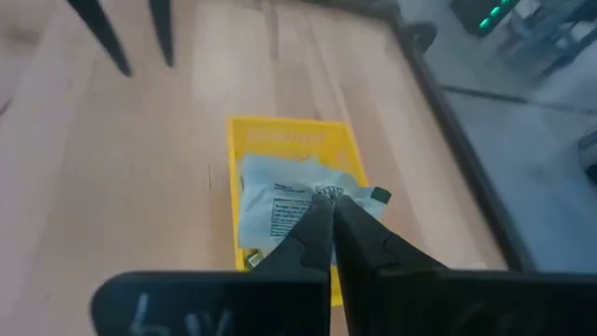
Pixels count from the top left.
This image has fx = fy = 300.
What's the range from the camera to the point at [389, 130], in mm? 391 mm
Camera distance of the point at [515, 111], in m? 2.365 m
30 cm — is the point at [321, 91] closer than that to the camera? no
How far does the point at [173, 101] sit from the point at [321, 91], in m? 0.179 m
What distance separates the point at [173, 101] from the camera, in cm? 30.5 cm
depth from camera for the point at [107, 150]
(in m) 0.255 m
